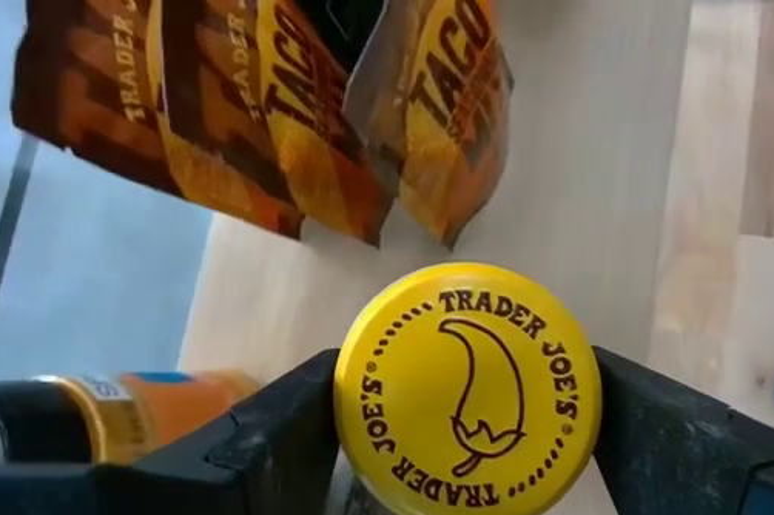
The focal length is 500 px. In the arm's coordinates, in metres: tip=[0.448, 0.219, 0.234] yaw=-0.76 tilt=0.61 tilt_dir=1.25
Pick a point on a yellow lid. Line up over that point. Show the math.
Yellow lid: at (464, 397)
Where the gripper would land: (465, 368)
Error right in the image ~ 0.005 m
Error up in the image ~ -0.006 m
Image right, in the arm's axes = (cos(yaw), sin(yaw)) = (cos(-0.76), sin(-0.76)) = (0.725, -0.689)
Image up, in the arm's axes = (-sin(yaw), cos(yaw)) = (0.689, 0.725)
Move = error right * image right + error up * image up = 0.005 * (0.725, -0.689) + (-0.006) * (0.689, 0.725) = (-0.001, -0.008) m
New position = tip + move = (0.448, 0.219) + (-0.001, -0.008) = (0.447, 0.211) m
Distance to move = sqrt((-0.001)**2 + (-0.008)**2) = 0.008 m
Lined up already (within 0.02 m)? 0.008 < 0.02, so yes
